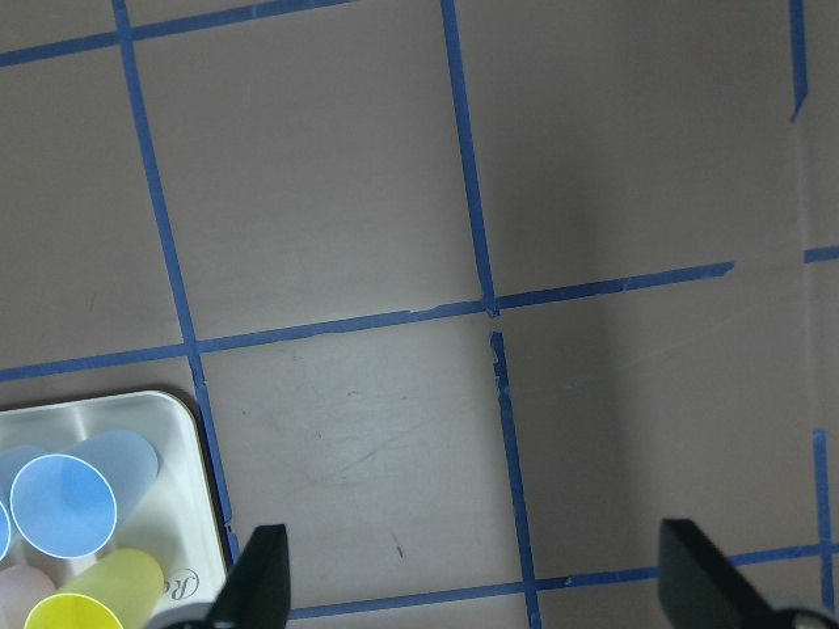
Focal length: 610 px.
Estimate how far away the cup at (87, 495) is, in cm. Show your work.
Actual size ≈ 7.2 cm
Edge pixels: (70, 448), (105, 542)
Size in pixels = √((105 - 70)² + (542 - 448)²) = 100 px
Distance = focal length · actual size / size in pixels = 610 · 7.2 / 100 = 43.9 cm
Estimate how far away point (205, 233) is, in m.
0.472
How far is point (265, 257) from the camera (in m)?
0.473
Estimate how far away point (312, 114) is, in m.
0.455
